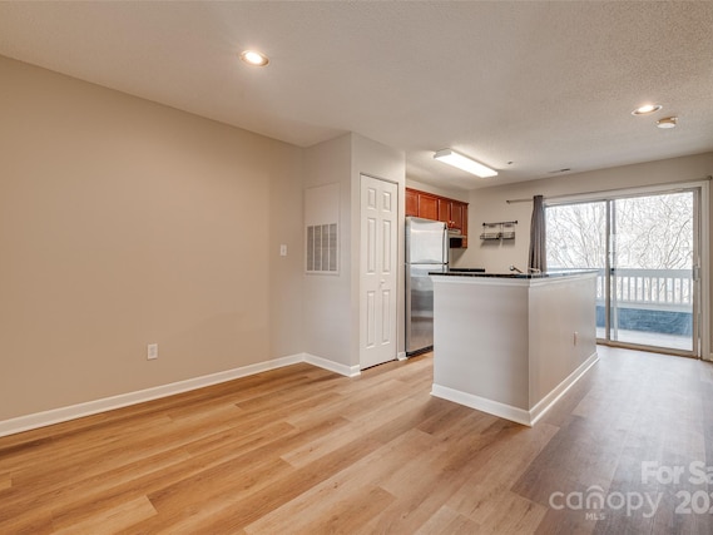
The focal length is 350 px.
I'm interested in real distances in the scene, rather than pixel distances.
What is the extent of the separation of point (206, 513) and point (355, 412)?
1259mm

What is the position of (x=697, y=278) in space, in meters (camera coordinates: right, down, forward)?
(4.19, 0.14, 4.12)

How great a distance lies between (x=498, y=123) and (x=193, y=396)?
12.3 ft

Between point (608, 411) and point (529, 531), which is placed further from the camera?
point (608, 411)

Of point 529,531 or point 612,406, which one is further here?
point 612,406

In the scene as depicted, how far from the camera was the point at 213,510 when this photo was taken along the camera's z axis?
5.47ft

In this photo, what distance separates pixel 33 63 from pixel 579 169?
590cm

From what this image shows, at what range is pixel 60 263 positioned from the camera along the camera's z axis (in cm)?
261

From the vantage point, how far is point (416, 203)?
498 cm

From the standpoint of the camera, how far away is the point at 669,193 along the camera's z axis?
433cm

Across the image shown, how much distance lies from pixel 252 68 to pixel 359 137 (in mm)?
1404

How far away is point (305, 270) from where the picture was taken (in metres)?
4.13

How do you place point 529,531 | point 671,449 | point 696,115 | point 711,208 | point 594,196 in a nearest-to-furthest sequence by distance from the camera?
point 529,531, point 671,449, point 696,115, point 711,208, point 594,196

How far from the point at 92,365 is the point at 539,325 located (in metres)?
3.41

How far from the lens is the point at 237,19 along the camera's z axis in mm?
1987

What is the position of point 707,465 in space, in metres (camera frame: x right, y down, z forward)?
(2.00, 1.13, 1.91)

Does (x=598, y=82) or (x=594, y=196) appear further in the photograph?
(x=594, y=196)

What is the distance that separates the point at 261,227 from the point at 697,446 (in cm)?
387

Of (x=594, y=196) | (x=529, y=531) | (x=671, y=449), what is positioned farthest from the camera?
(x=594, y=196)

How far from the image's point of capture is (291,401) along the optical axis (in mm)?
2936

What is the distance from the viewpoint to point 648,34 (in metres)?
1.99

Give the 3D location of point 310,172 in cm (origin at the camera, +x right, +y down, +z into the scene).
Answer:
(-53, -110, 406)

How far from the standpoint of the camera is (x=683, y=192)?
4241mm
